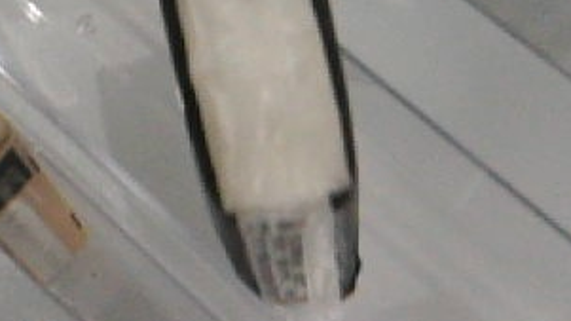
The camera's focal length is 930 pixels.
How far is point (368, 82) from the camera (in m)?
0.314
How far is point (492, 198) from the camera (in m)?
0.300
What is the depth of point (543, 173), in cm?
30.0
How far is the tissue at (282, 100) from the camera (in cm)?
15.4
